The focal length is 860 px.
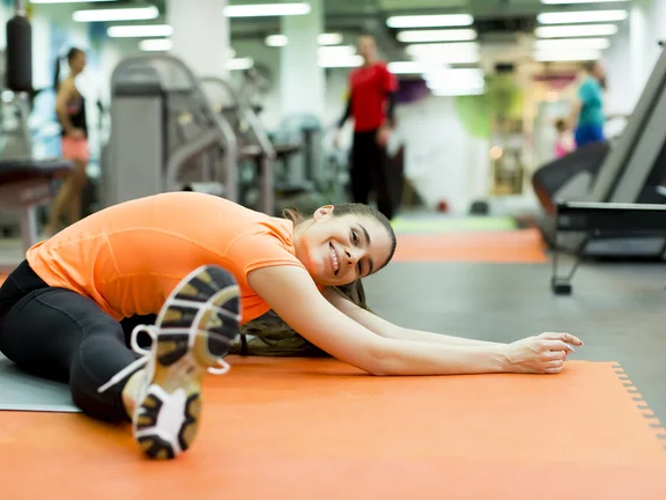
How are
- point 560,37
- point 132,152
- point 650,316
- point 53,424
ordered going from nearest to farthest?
1. point 53,424
2. point 650,316
3. point 132,152
4. point 560,37

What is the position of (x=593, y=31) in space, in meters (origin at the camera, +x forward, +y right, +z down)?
(17.36, 5.29, -4.42)

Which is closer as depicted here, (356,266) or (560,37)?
(356,266)

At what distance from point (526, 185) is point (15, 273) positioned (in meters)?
18.5

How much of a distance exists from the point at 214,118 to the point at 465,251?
233 cm

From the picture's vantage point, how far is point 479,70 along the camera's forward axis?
21678 millimetres

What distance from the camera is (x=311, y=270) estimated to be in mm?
2258

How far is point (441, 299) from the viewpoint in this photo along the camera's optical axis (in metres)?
4.31

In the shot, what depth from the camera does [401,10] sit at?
15.2 meters

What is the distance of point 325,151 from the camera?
14.8 metres

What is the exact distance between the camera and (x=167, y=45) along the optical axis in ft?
61.7

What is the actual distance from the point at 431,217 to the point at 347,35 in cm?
576

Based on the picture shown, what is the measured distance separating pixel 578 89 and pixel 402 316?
5676 mm

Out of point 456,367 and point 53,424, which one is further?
point 456,367

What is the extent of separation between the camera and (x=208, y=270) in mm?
1555

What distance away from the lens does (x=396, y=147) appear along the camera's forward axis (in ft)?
59.3

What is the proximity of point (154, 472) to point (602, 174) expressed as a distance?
16.4ft

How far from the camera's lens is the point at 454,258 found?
6537 mm

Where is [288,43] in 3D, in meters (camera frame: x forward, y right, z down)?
(14.09, -0.73, -3.40)

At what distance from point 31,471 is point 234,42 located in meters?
19.1

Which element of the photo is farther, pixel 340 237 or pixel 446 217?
pixel 446 217

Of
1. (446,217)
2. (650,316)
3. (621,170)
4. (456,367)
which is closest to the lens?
(456,367)

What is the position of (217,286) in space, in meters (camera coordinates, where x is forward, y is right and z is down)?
(1.53, -0.21, 0.07)
